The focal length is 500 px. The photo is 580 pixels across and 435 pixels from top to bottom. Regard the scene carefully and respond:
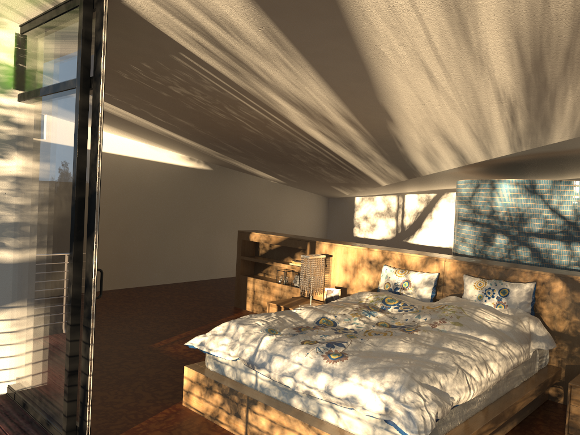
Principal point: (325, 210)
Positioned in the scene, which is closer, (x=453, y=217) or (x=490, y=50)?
(x=490, y=50)

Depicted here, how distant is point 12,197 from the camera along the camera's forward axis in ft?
11.0

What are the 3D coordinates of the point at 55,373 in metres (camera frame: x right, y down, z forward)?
(-1.55, 0.94, 2.87)

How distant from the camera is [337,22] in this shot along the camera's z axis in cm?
259

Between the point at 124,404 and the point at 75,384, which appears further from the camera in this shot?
the point at 124,404

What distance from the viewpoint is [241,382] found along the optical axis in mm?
3124

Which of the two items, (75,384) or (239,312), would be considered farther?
(239,312)

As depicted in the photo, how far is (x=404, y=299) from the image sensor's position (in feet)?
14.1

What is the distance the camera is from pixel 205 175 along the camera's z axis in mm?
8024

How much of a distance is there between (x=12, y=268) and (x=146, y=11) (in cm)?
196

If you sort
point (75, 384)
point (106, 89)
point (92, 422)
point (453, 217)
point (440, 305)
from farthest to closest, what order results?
point (453, 217), point (106, 89), point (440, 305), point (92, 422), point (75, 384)

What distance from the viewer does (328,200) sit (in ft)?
33.8

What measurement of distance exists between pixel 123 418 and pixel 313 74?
2.54m

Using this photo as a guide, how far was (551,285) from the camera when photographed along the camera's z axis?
12.6 feet

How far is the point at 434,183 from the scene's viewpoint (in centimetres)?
741

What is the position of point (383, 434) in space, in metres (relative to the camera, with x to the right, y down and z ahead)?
(0.28, 1.08, 2.41)

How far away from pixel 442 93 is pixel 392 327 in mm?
1652

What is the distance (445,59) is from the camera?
283cm

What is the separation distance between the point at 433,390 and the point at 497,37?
5.87 ft

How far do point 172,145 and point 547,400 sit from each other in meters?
5.54

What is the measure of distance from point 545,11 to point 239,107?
289 centimetres

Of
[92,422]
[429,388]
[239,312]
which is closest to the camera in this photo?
[429,388]

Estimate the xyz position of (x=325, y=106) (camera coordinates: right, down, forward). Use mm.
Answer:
(4, -841, 4078)
